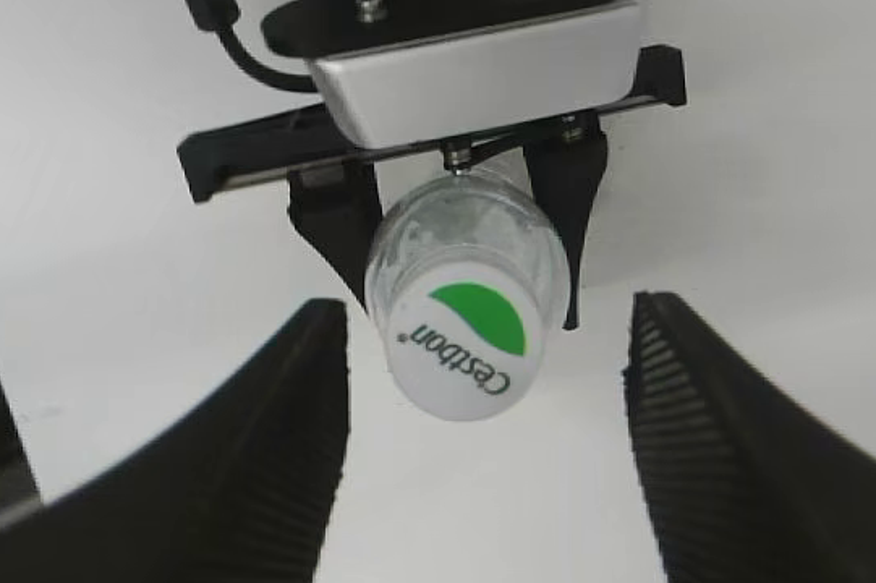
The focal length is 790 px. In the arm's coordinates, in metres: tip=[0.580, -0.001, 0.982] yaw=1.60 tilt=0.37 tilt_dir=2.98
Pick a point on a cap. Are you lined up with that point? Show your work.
Cap: at (457, 340)
Where the gripper would land: (476, 302)
Offset right in the picture ≈ -0.004 m
Offset up in the picture ≈ -0.008 m
Picture right, in the arm's axes = (cos(yaw), sin(yaw)) = (cos(1.60), sin(1.60)) = (-0.029, 1.000)
Picture up, in the arm's axes = (-sin(yaw), cos(yaw)) = (-1.000, -0.029)
Move = offset right × picture right + offset up × picture up = -0.004 × (-0.029, 1.000) + (-0.008) × (-1.000, -0.029) = (0.008, -0.004) m
New position = tip + move = (0.580, -0.001) + (0.008, -0.004) = (0.588, -0.005) m
Distance to move = √(0.008² + (-0.004)²) = 0.009 m
Lined up (within 0.02 m)? 0.009 < 0.02, so yes
